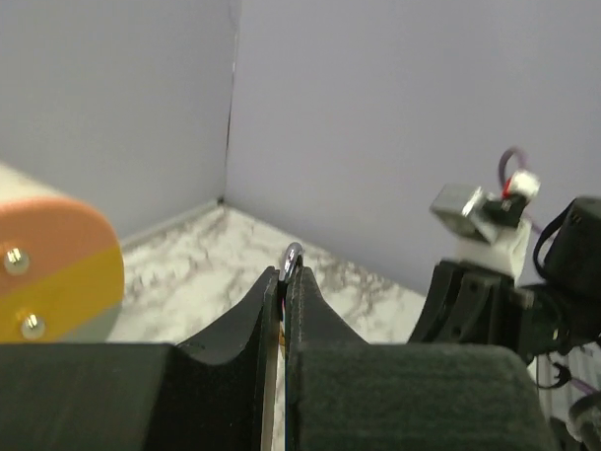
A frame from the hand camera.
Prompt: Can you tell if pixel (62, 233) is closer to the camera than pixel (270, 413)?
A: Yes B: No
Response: B

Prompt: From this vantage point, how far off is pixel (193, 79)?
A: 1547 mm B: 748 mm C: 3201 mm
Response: B

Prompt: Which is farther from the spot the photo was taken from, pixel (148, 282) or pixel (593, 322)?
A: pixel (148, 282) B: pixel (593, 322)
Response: A

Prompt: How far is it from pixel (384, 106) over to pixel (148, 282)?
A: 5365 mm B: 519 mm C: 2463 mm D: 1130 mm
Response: B

